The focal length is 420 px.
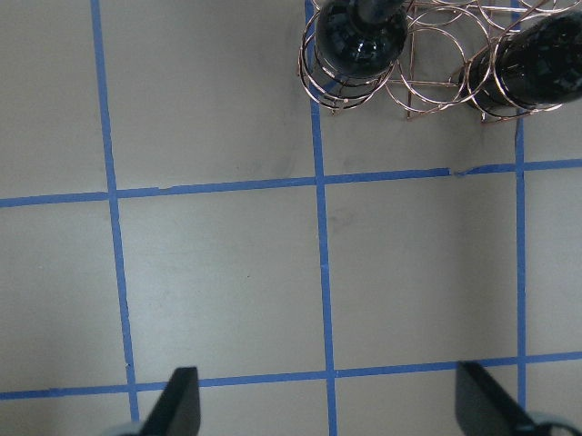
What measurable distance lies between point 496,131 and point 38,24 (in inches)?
21.40

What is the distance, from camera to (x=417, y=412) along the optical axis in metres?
0.528

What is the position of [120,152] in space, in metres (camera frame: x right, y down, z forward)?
(-0.206, -0.074, 0.492)

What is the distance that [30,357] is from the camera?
0.514 meters

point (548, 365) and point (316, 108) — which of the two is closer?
point (316, 108)

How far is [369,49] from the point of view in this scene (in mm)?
316

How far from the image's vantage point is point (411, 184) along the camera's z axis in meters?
0.500

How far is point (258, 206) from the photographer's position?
0.500 metres

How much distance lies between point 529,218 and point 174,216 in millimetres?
427

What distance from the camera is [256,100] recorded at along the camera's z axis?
48.8 cm

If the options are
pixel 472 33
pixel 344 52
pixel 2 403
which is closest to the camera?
pixel 344 52

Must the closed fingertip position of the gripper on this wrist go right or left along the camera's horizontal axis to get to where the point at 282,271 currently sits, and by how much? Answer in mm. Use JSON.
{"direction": "left", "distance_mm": 28}

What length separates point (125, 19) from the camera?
1.567ft

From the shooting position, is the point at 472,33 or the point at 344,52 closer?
the point at 344,52

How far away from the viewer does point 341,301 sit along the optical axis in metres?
0.512

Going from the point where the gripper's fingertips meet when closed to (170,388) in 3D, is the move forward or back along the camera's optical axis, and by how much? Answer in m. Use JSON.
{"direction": "back", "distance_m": 0.033}

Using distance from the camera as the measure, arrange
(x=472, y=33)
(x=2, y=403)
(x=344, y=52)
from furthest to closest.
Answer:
(x=2, y=403), (x=472, y=33), (x=344, y=52)

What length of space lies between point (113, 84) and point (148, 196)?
0.135 meters

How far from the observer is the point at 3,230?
49.9 cm

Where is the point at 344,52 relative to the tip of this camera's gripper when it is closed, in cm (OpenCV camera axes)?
(2.6, -18.6, 16.3)

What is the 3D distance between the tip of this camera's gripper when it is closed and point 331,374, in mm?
389

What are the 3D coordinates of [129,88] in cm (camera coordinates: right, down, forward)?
(-19.3, -14.7, 48.5)

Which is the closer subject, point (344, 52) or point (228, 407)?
point (344, 52)

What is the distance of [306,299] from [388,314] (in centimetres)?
10.2

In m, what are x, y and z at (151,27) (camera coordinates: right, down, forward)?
(-0.166, -0.214, 0.479)

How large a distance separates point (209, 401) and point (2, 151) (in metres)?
0.390
